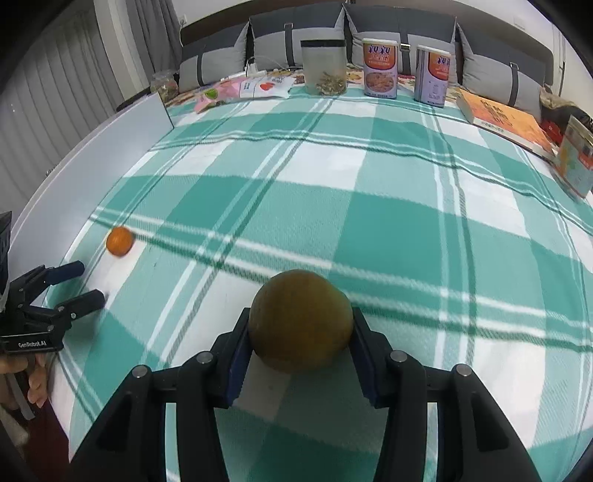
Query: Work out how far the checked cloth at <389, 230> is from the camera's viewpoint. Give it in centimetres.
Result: roughly 15.4 centimetres
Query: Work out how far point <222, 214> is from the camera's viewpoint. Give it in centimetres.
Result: roughly 18.6 centimetres
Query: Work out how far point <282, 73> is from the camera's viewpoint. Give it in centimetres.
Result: roughly 84.7 centimetres
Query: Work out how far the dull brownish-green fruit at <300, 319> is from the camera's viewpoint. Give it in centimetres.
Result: roughly 8.7 centimetres
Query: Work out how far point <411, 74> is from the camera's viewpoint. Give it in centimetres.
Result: roughly 74.2 centimetres
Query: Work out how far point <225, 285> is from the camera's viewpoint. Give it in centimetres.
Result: roughly 14.6 centimetres
